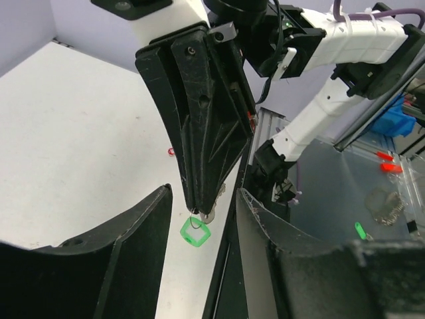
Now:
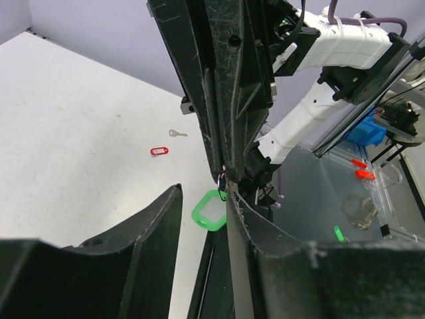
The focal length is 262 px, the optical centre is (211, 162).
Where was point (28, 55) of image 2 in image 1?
[55, 64]
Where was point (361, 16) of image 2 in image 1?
[374, 9]
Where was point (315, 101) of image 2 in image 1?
[328, 97]
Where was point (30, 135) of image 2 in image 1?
[58, 140]
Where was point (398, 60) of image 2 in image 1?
[416, 52]
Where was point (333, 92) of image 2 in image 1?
[347, 88]
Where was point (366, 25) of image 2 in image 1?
[378, 19]
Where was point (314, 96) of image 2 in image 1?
[328, 92]
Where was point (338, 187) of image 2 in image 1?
[360, 181]
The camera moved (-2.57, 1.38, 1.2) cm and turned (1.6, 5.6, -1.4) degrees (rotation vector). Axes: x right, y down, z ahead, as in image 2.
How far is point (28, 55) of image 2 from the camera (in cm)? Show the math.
In image 1: (55, 64)
Lens distortion: small
Corrected for the turn = (55, 64) rotated by (-1.6, -5.6, 1.4) degrees = (23, 62)
Parallax in y = 62 - 55 = 7 px, too small to triangulate
Estimated depth ≈ 73.8 cm
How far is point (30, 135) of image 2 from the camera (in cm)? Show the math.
In image 1: (58, 140)
Lens distortion: small
Corrected for the turn = (58, 140) rotated by (-1.6, -5.6, 1.4) degrees = (22, 142)
Parallax in x = 22 - 30 = -8 px, too small to triangulate
Estimated depth ≈ 58.9 cm
